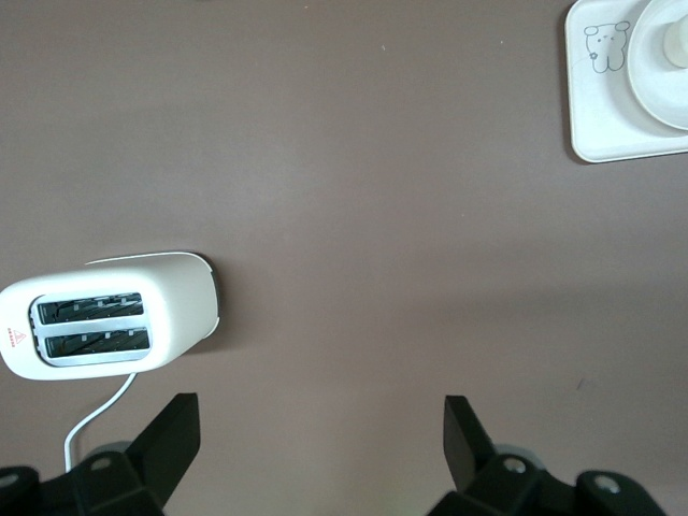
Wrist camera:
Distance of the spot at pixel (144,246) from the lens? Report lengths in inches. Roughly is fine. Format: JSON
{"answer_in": 25}
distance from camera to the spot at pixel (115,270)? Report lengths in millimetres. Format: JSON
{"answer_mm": 495}
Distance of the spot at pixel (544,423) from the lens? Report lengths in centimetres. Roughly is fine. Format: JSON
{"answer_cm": 64}
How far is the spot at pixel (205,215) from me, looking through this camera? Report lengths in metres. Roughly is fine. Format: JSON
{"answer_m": 0.62}
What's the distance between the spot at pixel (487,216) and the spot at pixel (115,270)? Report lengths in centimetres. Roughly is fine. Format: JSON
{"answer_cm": 50}
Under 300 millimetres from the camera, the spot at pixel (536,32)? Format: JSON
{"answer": false}
